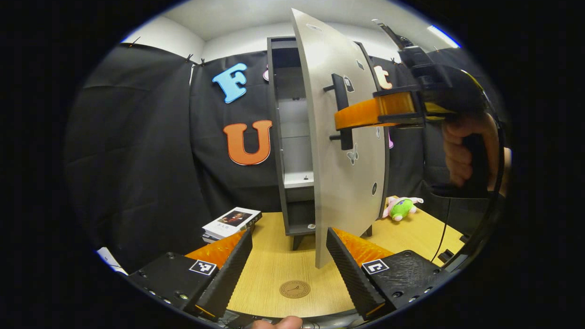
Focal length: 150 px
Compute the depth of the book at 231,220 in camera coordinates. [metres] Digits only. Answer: 0.610
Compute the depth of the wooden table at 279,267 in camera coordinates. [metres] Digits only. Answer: 0.437
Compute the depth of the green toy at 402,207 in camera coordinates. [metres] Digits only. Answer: 0.574
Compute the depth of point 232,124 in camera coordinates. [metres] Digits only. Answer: 0.829
